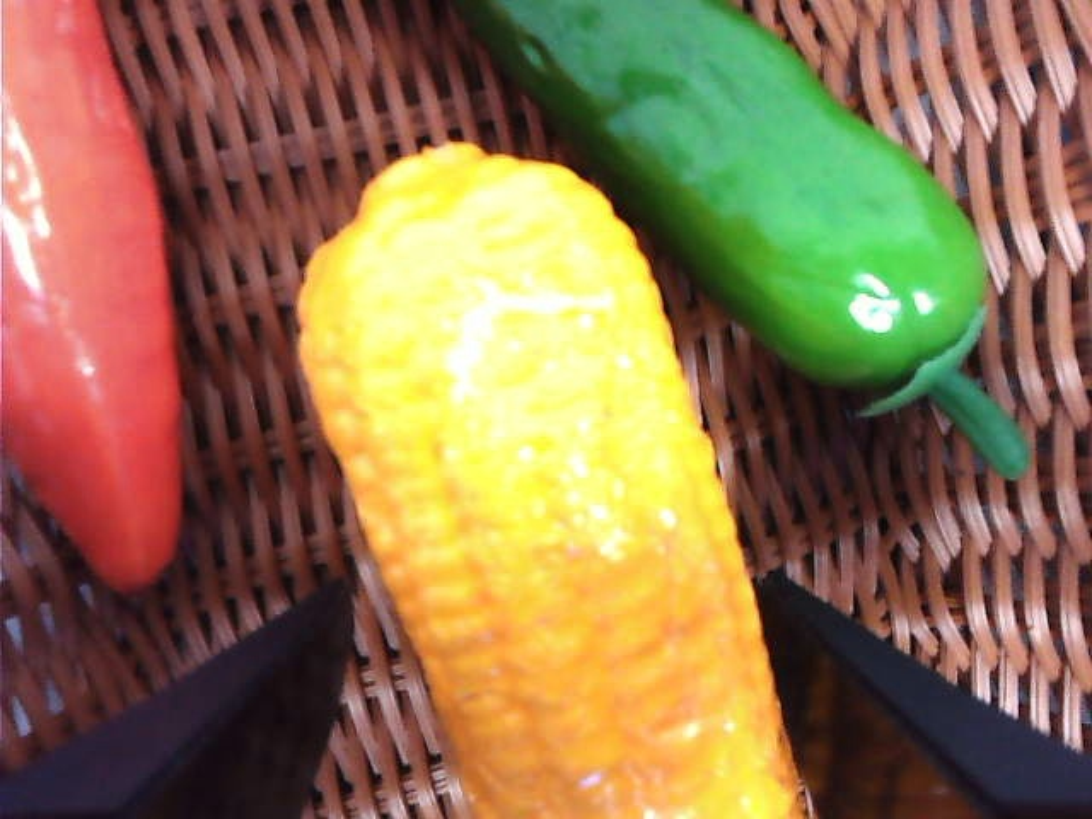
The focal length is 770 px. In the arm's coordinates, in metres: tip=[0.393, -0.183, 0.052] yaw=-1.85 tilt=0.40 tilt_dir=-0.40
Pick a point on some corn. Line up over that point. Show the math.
Corn: pixel (529, 493)
Going straight down, the gripper lands at: (565, 596)
Offset right in the picture ≈ -0.006 m
Offset up in the picture ≈ 0.018 m
Picture right, in the arm's axes = (cos(yaw), sin(yaw)) = (cos(-1.85), sin(-1.85)) = (-0.276, -0.961)
Picture up, in the arm's axes = (-sin(yaw), cos(yaw)) = (0.961, -0.276)
Move = offset right × picture right + offset up × picture up = -0.006 × (-0.276, -0.961) + 0.018 × (0.961, -0.276) = (0.019, 0.001) m
Goal = tip + move = (0.393, -0.183) + (0.019, 0.001) = (0.412, -0.182) m
Length of the move = √(0.019² + 0.001²) = 0.019 m
Lined up before moving (within 0.02 m)? 0.019 < 0.02, so yes
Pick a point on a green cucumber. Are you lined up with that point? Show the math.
Green cucumber: pixel (753, 188)
Going straight down, the gripper lands at: (565, 596)
Offset right in the picture ≈ 0.025 m
Offset up in the picture ≈ 0.059 m
Picture right, in the arm's axes = (cos(yaw), sin(yaw)) = (cos(-1.85), sin(-1.85)) = (-0.276, -0.961)
Picture up, in the arm's axes = (-sin(yaw), cos(yaw)) = (0.961, -0.276)
Move = offset right × picture right + offset up × picture up = 0.025 × (-0.276, -0.961) + 0.059 × (0.961, -0.276) = (0.050, -0.040) m
Goal = tip + move = (0.393, -0.183) + (0.050, -0.040) = (0.443, -0.223) m
Length of the move = √(0.050² + (-0.040)²) = 0.064 m
Lined up (within 0.02 m)? 0.064 ≥ 0.02, so no
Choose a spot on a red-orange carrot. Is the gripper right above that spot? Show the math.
Red-orange carrot: pixel (77, 307)
Going straight down, the gripper lands at: (565, 596)
Offset right in the picture ≈ -0.067 m
Offset up in the picture ≈ 0.043 m
Picture right, in the arm's axes = (cos(yaw), sin(yaw)) = (cos(-1.85), sin(-1.85)) = (-0.276, -0.961)
Picture up, in the arm's axes = (-sin(yaw), cos(yaw)) = (0.961, -0.276)
Move = offset right × picture right + offset up × picture up = -0.067 × (-0.276, -0.961) + 0.043 × (0.961, -0.276) = (0.060, 0.053) m
Goal = tip + move = (0.393, -0.183) + (0.060, 0.053) = (0.453, -0.130) m
Length of the move = √(0.060² + 0.053²) = 0.080 m
Lined up (within 0.02 m)? 0.080 ≥ 0.02, so no
